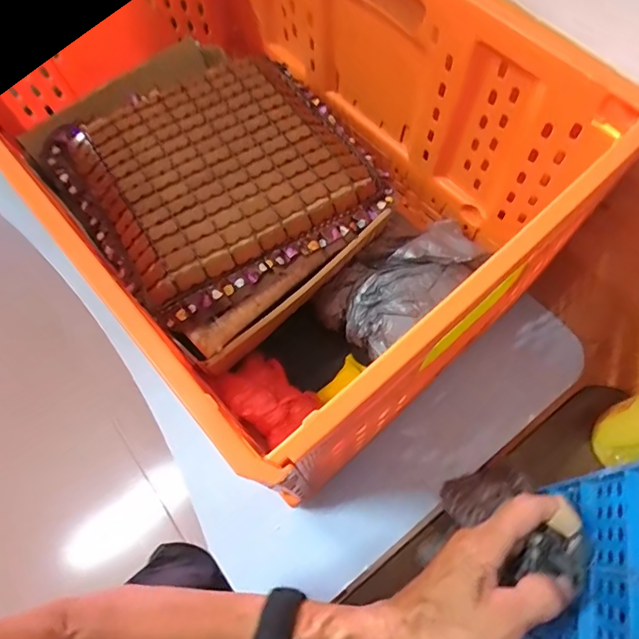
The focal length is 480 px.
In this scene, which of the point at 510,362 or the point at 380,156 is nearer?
the point at 510,362

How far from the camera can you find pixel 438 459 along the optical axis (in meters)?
0.552

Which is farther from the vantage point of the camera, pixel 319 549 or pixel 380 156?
pixel 380 156

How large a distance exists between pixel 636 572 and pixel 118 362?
0.515 metres

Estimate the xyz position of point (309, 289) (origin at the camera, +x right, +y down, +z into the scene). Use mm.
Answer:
(-10, -32, 513)

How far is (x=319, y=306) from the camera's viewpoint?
1.851 feet

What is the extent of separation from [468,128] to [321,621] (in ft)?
1.569

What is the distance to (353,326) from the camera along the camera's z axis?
545 millimetres

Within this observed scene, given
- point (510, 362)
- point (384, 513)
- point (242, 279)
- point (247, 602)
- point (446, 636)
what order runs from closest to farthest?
point (446, 636)
point (247, 602)
point (242, 279)
point (384, 513)
point (510, 362)

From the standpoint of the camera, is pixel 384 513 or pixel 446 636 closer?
pixel 446 636

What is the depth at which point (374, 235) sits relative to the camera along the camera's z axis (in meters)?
0.578

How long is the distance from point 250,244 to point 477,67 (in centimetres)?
27.2

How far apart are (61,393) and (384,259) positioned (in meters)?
0.402

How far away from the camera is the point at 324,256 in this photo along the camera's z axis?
51.6 cm

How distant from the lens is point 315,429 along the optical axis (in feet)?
0.899

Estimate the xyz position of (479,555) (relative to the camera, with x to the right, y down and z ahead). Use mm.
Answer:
(97, 143, 292)

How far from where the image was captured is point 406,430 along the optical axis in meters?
0.565

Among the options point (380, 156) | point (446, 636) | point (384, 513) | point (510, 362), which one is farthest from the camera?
point (380, 156)

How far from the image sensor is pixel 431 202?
63.2 centimetres

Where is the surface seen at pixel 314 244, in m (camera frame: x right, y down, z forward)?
(-0.006, -0.079, 0.505)

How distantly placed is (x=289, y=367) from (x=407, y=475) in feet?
0.606

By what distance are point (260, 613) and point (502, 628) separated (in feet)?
0.480

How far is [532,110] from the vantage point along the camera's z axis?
43.7cm
